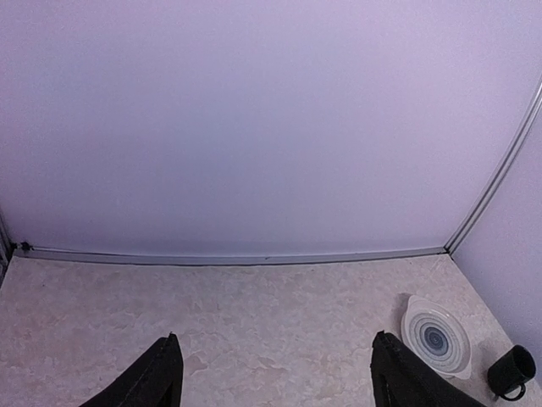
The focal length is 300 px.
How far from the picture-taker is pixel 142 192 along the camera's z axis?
458 millimetres

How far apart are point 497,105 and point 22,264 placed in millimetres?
1063

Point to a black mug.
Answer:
[512,373]

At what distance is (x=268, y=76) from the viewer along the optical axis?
402 mm

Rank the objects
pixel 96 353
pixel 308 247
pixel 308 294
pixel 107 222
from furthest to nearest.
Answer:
pixel 308 247, pixel 308 294, pixel 107 222, pixel 96 353

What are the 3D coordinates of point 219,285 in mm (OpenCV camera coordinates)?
(-92, 144, 512)

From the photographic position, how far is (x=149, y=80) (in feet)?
1.171

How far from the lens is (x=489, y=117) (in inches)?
22.54

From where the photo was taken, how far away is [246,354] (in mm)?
417

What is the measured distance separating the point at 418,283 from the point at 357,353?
30.0 centimetres

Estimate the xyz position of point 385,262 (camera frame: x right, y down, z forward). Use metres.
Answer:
(0.283, 0.146, 0.700)

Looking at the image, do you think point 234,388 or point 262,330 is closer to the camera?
point 234,388

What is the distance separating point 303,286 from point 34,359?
0.489 meters

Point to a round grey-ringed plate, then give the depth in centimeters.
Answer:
[436,338], 51.7 centimeters

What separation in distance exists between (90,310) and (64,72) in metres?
0.352

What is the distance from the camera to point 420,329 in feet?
1.739

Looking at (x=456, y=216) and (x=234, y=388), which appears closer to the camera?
(x=234, y=388)

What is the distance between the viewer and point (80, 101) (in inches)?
13.39

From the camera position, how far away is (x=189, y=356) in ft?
1.273
